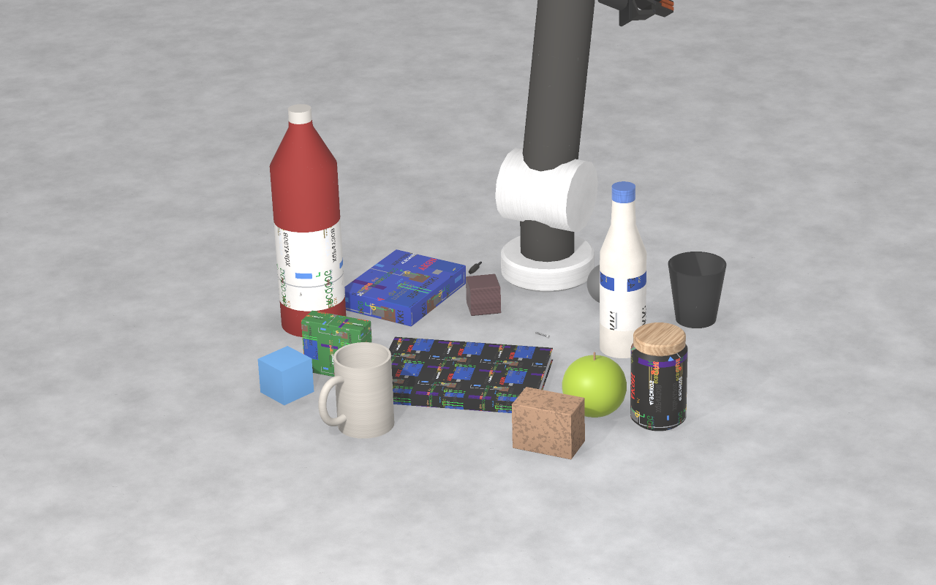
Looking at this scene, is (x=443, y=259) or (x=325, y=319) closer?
(x=325, y=319)

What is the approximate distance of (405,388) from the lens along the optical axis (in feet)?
8.62

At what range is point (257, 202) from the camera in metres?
3.20

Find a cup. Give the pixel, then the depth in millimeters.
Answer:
[696, 287], 2751 millimeters

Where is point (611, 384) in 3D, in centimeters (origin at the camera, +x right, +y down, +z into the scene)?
(17.5, 11.2, 254.6)

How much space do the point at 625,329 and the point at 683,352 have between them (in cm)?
19.4

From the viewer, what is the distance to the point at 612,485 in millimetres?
2444

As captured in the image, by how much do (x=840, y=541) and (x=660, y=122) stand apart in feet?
4.10

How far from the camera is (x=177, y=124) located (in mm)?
3490

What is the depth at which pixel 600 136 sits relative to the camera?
11.139 feet

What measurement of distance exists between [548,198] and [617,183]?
20.8cm

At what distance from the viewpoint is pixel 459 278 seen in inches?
114.43

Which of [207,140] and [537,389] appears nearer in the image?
[537,389]

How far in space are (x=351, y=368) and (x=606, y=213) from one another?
2.408 feet

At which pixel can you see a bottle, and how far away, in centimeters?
(306, 224), 272.0 centimeters

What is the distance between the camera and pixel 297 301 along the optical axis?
2.77m

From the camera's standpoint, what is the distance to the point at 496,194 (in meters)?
2.88

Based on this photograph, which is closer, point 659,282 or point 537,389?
point 537,389

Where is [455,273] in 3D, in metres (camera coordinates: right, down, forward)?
(-0.018, -0.027, 2.893)
